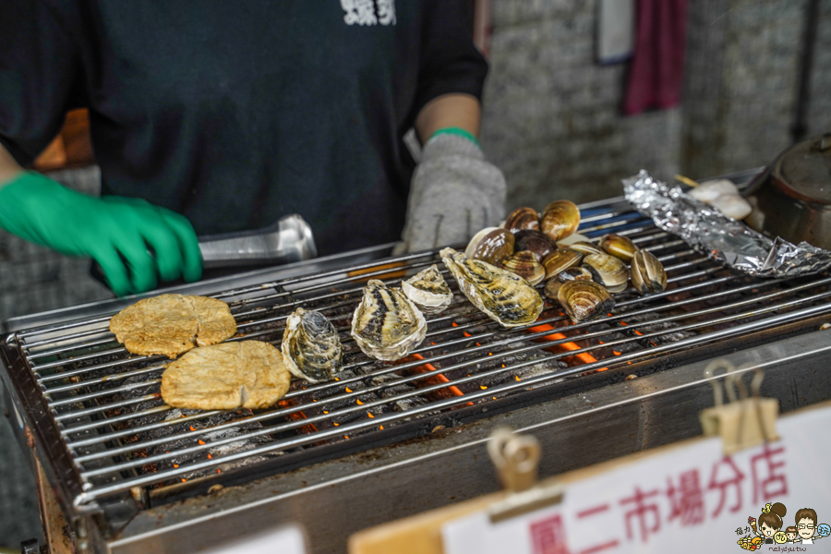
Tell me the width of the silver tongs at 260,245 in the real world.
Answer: around 41 millimeters
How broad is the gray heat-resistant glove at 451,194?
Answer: around 124 millimeters
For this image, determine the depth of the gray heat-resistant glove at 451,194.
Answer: around 1178 millimeters
